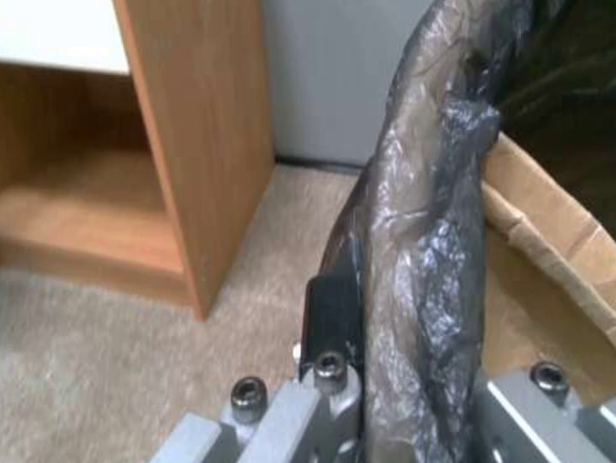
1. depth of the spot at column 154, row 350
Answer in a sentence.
The distance from the camera to the spot at column 154, row 350 is 57.2 cm.
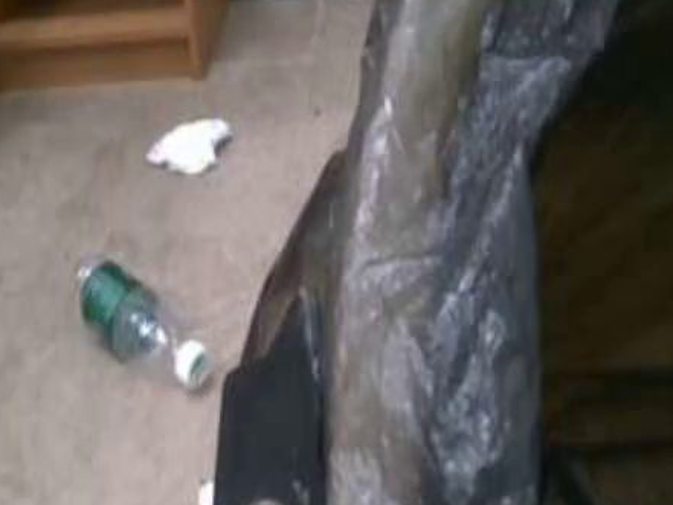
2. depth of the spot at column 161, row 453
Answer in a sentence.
The distance from the camera to the spot at column 161, row 453 is 65.5 cm.
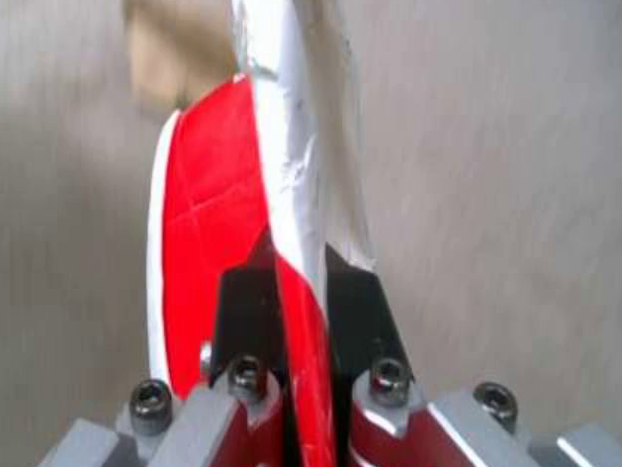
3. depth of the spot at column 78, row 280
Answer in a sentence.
The distance from the camera to the spot at column 78, row 280 is 33.8 cm.
